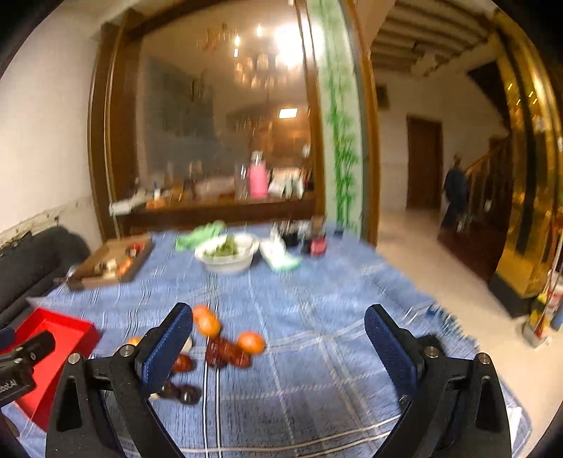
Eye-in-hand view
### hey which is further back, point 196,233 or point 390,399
point 196,233

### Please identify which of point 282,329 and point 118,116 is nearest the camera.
point 282,329

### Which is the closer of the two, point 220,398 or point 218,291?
point 220,398

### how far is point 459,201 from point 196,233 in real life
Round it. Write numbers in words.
two hundred ninety-two centimetres

